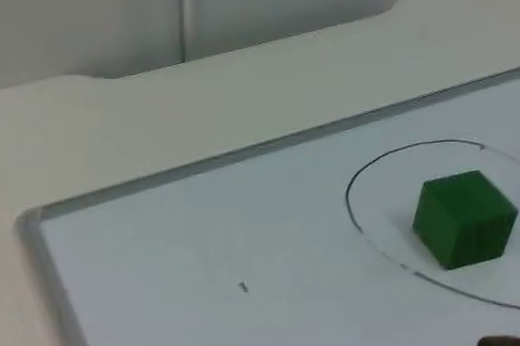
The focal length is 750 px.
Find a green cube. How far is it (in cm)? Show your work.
Position in the image: (465, 219)
Edges: (415, 230), (514, 207)
Span in the image = √((514 − 415)² + (230 − 207)²) = 102 px
Actual span ≈ 7.6 cm
Distance from the camera = focal length × actual span ÷ span in the image = 750 × 7.6 ÷ 102 = 55.9 cm
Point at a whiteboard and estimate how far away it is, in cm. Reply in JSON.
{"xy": [251, 302], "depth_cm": 54.4}
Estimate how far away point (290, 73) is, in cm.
79.4
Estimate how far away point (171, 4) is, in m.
0.80
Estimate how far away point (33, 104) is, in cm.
74.8
